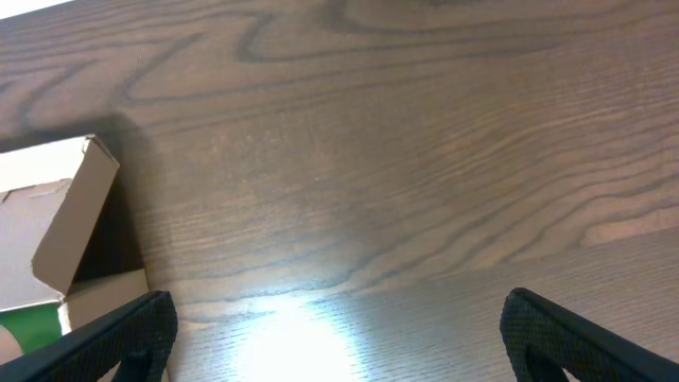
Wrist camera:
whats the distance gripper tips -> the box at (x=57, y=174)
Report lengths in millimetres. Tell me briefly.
Distance from the fingertips to the box: 343 mm.

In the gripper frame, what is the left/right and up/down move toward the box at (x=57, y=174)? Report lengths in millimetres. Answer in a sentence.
The gripper should go 260 mm to the left and 47 mm down.

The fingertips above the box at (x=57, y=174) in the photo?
No.

